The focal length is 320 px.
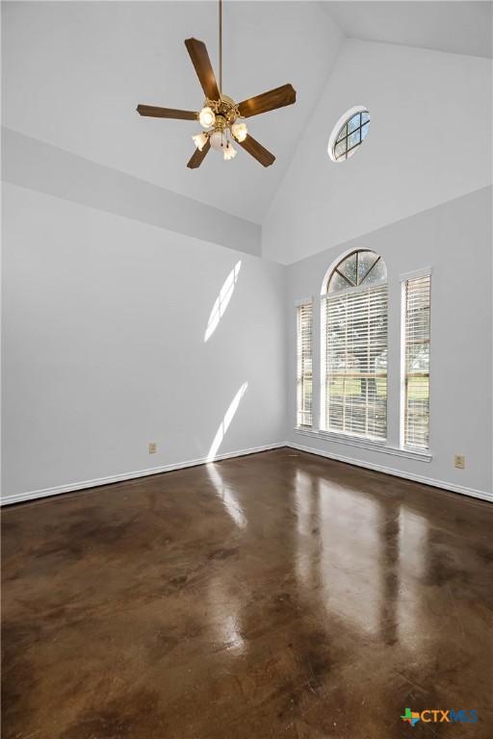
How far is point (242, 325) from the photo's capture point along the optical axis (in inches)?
189

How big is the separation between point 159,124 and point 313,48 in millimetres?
2128

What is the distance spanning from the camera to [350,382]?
4.30 m

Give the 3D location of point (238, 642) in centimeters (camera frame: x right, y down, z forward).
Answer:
(-4, 126, 149)

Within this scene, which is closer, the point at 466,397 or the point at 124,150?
the point at 466,397

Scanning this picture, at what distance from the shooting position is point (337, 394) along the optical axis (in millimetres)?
4508

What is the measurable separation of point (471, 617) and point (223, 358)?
3.59m

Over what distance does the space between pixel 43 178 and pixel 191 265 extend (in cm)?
190

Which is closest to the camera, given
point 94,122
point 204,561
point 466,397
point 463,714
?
point 463,714

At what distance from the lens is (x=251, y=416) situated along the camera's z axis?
4891 millimetres

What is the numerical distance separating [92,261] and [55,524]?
8.62ft

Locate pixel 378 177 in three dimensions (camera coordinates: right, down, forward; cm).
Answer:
(161, -233, 392)

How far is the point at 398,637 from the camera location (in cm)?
152

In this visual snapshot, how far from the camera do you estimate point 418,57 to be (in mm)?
3424

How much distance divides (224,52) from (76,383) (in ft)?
13.3

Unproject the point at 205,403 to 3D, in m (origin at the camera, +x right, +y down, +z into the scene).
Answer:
(-0.56, 0.47, 4.41)

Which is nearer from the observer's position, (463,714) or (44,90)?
(463,714)

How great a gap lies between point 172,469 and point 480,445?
3377mm

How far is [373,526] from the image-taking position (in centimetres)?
259

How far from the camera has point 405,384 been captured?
3693 millimetres

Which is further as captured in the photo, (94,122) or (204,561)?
(94,122)

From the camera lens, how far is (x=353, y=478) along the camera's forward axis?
146 inches

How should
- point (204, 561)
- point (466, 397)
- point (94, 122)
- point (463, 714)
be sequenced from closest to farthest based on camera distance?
point (463, 714) → point (204, 561) → point (466, 397) → point (94, 122)
